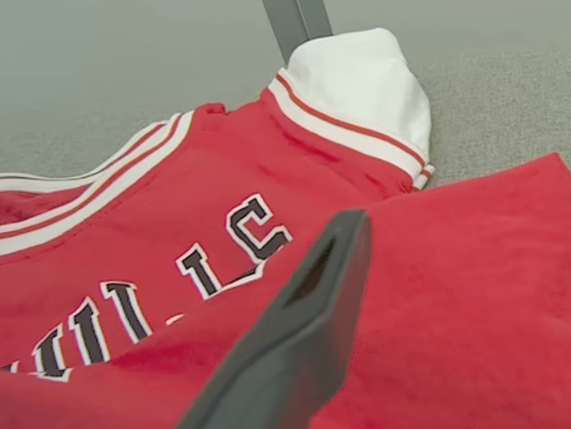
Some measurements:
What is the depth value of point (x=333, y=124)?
31.6 centimeters

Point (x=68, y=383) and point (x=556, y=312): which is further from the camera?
point (x=68, y=383)

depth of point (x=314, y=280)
9.7 centimeters

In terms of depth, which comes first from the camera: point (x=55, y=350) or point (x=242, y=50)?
point (x=55, y=350)

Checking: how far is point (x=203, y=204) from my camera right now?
30.1 centimeters

